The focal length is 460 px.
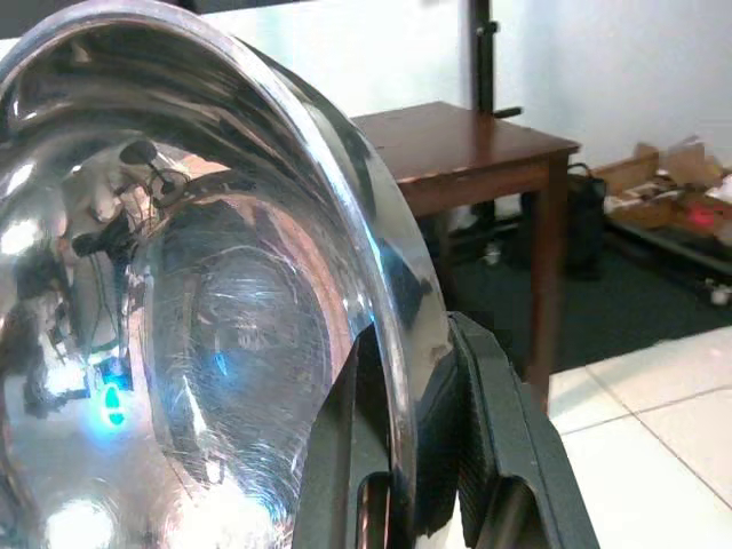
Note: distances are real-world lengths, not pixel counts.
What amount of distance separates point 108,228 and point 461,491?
130 millimetres

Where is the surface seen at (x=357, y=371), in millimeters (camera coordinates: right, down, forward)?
(-2, 17, 78)

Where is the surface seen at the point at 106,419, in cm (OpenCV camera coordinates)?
(-8.7, 5.0, 15.4)

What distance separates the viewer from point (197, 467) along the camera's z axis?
149 mm

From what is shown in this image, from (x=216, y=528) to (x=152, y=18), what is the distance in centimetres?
13.9

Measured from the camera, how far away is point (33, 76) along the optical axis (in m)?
0.107

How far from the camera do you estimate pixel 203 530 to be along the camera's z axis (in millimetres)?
145

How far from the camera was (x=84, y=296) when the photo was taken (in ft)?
0.495

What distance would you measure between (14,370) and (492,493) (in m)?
0.157

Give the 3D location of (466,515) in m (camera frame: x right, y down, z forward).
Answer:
(0.016, 0.039, 0.073)

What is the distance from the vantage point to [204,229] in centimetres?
13.7

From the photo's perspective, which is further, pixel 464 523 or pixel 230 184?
pixel 230 184

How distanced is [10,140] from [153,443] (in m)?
0.100

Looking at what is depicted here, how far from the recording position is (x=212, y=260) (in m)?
0.139

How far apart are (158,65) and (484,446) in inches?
3.88

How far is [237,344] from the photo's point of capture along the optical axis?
13.9 cm

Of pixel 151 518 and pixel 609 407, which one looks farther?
pixel 609 407

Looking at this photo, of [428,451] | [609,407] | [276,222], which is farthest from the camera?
[609,407]

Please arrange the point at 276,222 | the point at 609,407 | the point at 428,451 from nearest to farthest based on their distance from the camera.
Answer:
the point at 428,451
the point at 276,222
the point at 609,407

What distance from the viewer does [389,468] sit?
66mm

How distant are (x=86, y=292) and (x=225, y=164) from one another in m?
0.070

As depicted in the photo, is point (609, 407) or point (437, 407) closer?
point (437, 407)

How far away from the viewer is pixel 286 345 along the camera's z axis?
131mm
